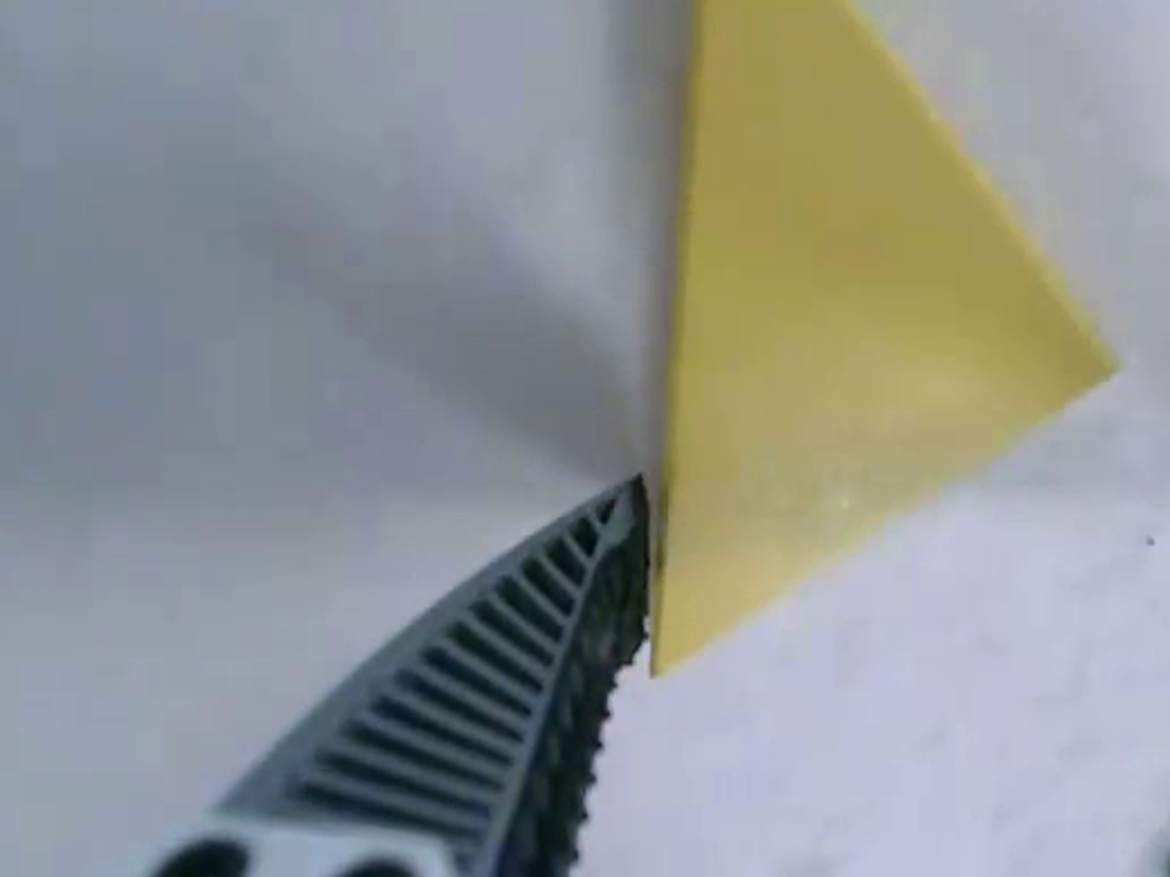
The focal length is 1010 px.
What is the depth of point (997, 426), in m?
0.13
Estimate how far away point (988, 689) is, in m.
0.14
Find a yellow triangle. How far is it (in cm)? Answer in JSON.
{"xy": [876, 327], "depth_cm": 11.8}
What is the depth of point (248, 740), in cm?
14.7
